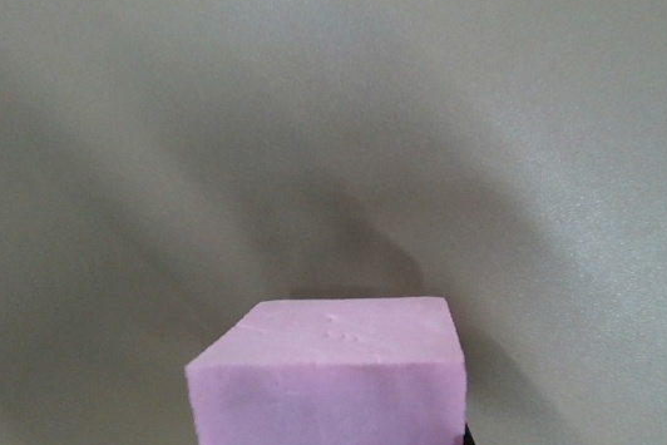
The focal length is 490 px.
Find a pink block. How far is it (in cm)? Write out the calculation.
Pixel: (327, 403)
Edges: (197, 430), (464, 423)
Size in the image = sqrt((464 - 197)**2 + (430 - 423)**2) = 267 px
True size ~ 6.2 cm
Distance = focal length * true size / size in the image = 490 * 6.2 / 267 = 11.4 cm
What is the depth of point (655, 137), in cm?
17.3
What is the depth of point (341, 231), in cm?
19.9
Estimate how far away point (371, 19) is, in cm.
18.8
